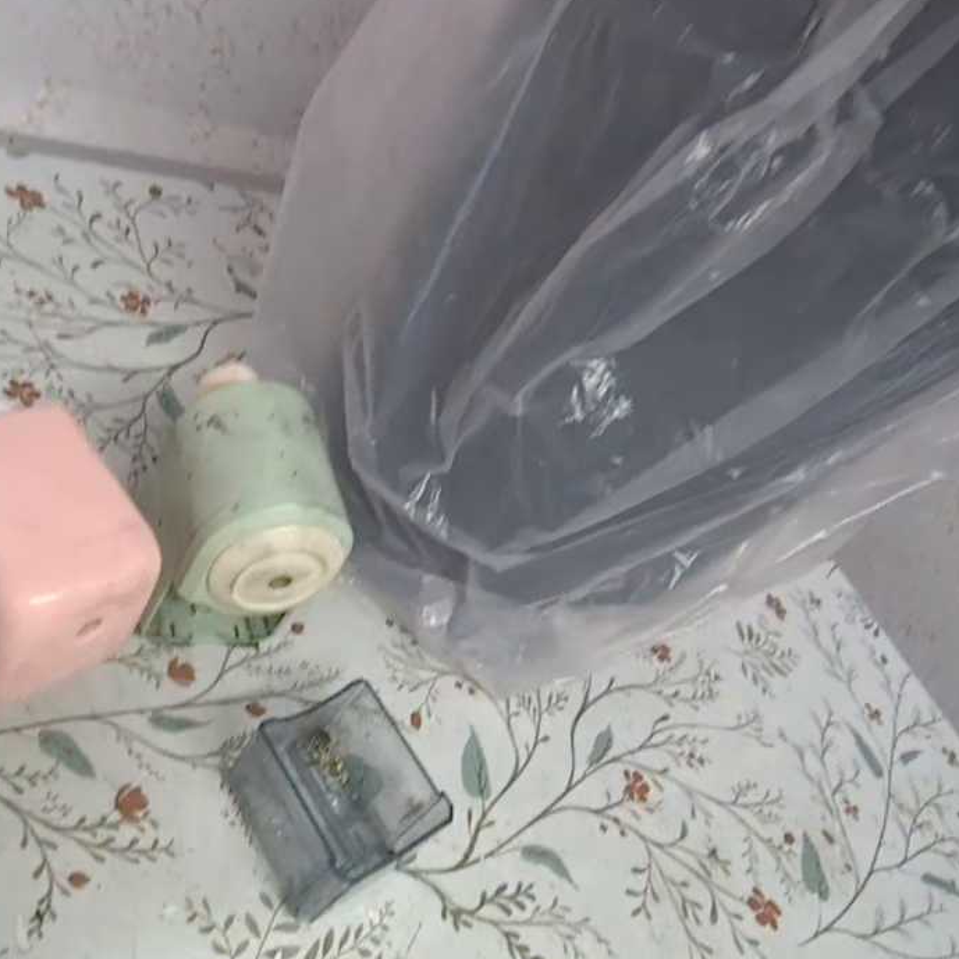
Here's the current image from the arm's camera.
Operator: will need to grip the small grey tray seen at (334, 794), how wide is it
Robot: 6.2 cm
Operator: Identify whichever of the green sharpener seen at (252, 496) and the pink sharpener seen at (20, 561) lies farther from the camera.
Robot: the green sharpener
